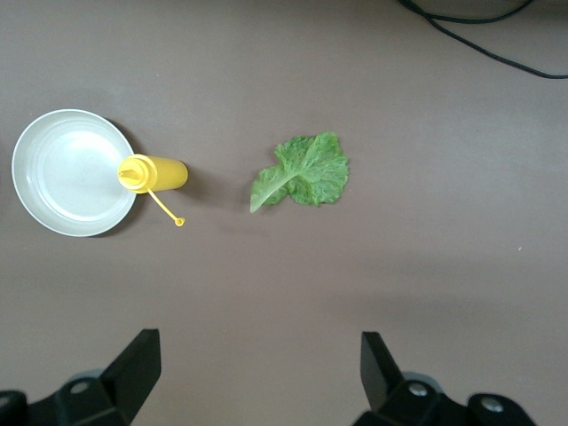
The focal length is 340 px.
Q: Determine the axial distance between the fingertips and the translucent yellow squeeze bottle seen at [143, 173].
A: 25.2 cm
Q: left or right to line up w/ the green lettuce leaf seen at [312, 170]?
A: right
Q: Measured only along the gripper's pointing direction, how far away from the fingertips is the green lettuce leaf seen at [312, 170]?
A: 38.2 cm
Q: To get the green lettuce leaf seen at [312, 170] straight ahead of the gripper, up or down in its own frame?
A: up
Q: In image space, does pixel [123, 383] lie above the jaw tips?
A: no
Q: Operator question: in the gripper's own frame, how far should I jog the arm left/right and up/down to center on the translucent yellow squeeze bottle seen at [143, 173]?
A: left by 15.5 cm, up by 8.0 cm
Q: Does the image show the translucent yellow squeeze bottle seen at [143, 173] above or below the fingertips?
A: above
